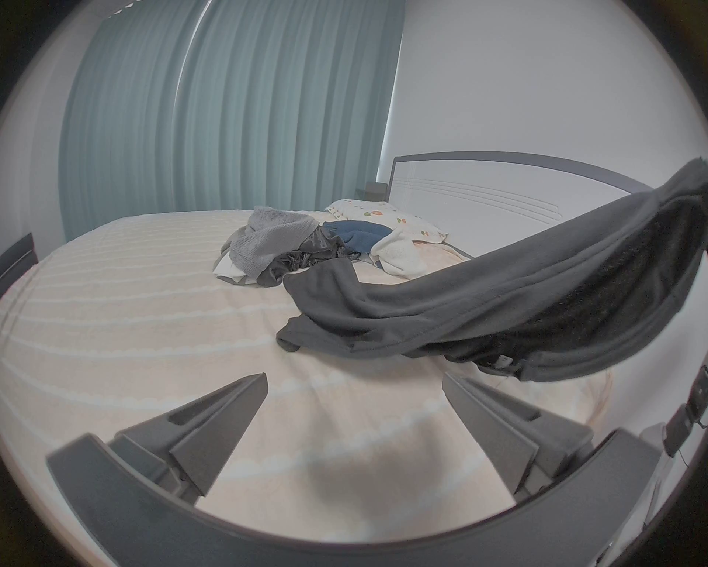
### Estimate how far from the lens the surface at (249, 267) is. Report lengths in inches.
13 in

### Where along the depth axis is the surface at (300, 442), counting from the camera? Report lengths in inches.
5 in

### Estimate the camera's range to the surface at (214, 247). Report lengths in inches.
19 in

